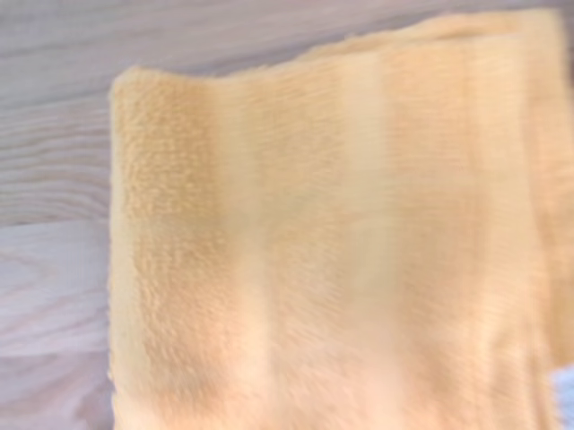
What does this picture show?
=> It shows a slightly blurry close view of a yellow, fuzzy folded cloth with paler stripes, resting on a surface with a wood pattern.
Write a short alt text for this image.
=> A folded yellow towel lying on a wood-grain surface.
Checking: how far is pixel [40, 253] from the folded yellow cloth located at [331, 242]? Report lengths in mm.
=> 116mm or so.
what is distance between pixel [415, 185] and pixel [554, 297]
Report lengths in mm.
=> It's about 62mm.
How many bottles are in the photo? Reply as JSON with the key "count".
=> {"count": 0}
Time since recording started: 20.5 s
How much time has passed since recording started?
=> 20.5 seconds have passed since recording started.
